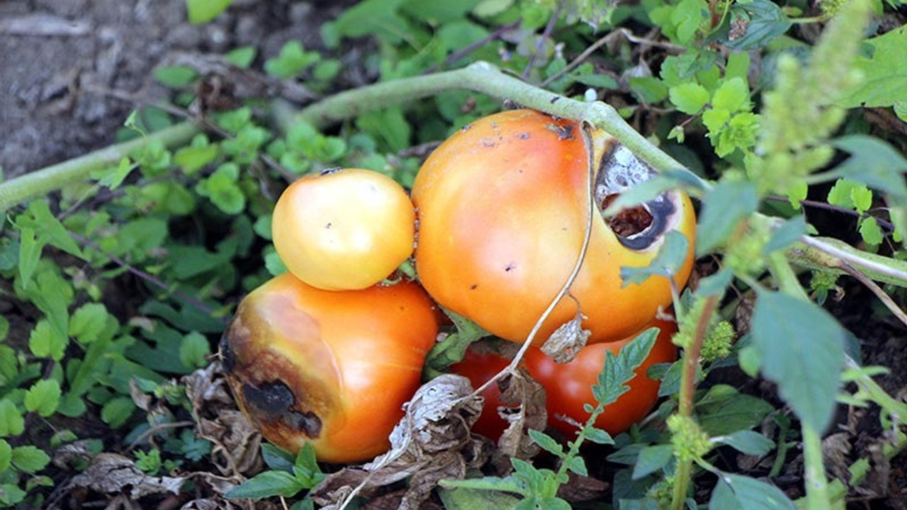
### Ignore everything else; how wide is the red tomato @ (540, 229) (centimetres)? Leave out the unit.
8.3

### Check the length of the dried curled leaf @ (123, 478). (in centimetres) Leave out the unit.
3.5

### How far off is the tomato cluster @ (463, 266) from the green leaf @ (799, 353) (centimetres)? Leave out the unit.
12.5

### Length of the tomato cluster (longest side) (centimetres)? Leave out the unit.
14.5

